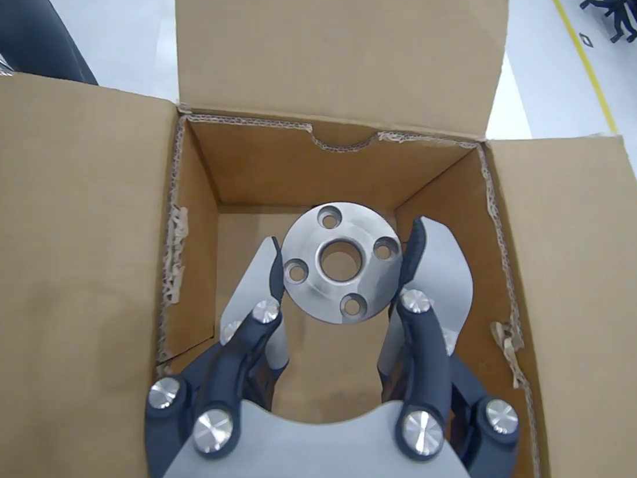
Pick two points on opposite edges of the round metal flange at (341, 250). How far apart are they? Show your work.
True size ≈ 5.3 cm
Endpoints: (341, 202), (341, 323)
Size in the image = 323 - 202 = 121 px
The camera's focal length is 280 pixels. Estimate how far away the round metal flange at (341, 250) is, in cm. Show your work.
Distance = focal length * true size / size in the image = 280 * 5.3 / 121 = 12.3 cm
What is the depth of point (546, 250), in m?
0.192
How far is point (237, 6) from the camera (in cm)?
16.7
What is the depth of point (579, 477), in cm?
16.1
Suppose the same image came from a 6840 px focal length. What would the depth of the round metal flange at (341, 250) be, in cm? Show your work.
Distance = focal length * true size / size in the image = 6840 * 5.3 / 121 = 299.6 cm
